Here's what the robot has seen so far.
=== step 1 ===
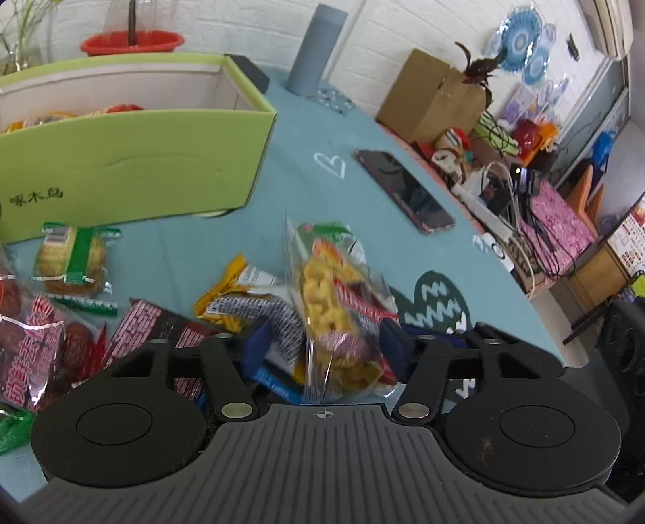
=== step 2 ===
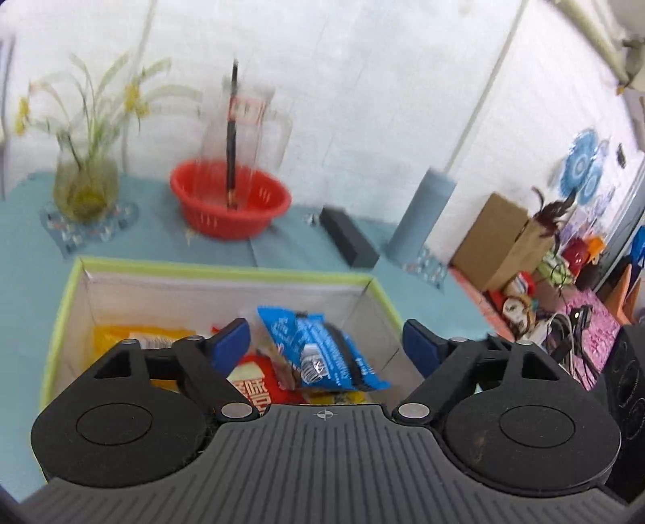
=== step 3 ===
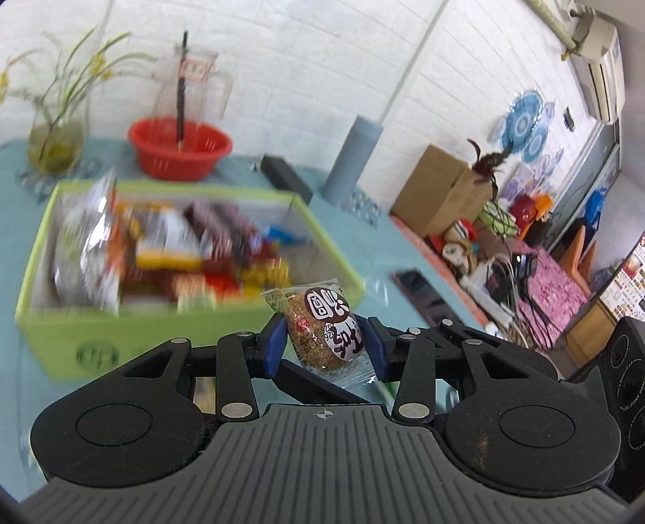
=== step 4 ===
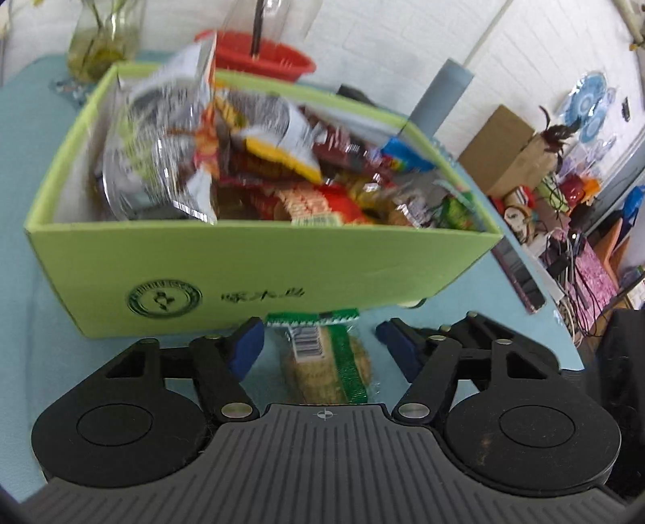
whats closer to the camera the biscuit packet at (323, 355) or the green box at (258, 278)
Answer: the green box
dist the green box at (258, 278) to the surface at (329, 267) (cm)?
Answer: about 3.6cm
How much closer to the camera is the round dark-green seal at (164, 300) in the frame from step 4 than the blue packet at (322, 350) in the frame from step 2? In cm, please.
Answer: 8.1cm
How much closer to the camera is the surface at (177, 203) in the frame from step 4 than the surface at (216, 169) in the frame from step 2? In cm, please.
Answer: 31.2cm
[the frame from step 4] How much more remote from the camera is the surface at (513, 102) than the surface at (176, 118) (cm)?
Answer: about 58.2cm
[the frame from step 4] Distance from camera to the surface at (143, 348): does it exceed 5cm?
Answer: yes
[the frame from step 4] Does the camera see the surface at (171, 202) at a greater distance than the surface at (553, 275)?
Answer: no
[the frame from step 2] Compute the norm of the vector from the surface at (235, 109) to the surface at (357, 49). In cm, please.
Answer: about 25.4cm
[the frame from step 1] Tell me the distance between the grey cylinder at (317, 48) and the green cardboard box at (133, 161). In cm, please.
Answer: about 43.4cm
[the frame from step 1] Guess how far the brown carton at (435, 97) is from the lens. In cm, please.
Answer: about 67.4cm
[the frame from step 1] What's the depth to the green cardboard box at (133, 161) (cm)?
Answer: about 16.0cm
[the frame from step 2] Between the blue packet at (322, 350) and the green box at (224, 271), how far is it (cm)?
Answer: about 10.5cm
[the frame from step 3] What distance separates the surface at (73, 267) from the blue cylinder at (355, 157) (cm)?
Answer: about 51.3cm
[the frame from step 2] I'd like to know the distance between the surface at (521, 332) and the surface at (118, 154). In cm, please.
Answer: about 100.7cm
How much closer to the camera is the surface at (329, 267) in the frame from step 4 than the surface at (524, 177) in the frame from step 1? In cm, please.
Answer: 57.1cm
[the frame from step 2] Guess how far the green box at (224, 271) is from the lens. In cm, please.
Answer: about 24.0cm
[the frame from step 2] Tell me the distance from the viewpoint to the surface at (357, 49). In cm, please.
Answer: about 43.7cm
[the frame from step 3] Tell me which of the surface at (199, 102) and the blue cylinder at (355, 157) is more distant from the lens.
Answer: the blue cylinder at (355, 157)
